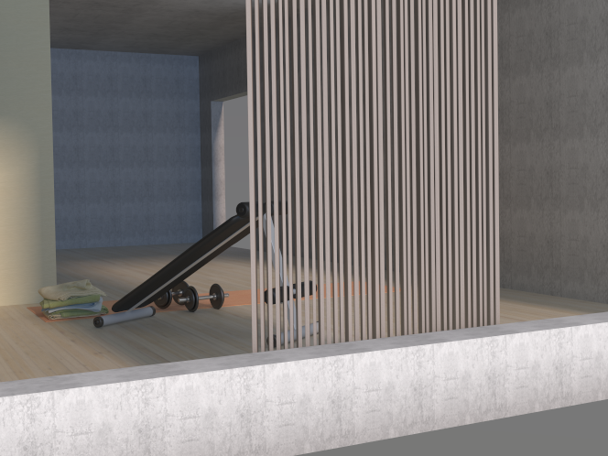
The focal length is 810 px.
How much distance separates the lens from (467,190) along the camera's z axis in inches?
127

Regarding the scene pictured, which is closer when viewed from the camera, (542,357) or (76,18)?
(542,357)

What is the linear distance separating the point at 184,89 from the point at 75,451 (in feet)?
32.7

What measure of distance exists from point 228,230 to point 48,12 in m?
2.58

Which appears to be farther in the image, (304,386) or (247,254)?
(247,254)

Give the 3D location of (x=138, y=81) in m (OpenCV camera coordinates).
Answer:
(-2.37, -2.11, 11.52)

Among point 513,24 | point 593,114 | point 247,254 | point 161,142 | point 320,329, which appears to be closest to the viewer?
point 320,329

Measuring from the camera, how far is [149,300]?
5.03 metres

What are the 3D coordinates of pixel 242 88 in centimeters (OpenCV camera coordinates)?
(-81, -184, 1061)

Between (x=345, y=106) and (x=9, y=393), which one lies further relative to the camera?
(x=345, y=106)

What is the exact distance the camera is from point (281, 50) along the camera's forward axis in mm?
2821

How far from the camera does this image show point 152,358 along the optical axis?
3.95 meters

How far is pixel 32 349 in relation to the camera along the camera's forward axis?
4194 millimetres

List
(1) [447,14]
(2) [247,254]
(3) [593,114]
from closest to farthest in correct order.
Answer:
(1) [447,14] < (3) [593,114] < (2) [247,254]

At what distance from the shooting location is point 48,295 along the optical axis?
17.0ft

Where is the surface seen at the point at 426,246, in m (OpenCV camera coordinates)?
(0.47, 0.07, 3.15)

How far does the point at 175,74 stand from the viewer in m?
11.8

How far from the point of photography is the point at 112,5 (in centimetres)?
848

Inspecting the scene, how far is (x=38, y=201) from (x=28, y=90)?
0.81 m

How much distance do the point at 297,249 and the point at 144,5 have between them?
249 inches

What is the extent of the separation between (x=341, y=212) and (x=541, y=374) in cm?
101

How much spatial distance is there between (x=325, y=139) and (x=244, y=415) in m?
1.01

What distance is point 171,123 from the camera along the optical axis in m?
11.8
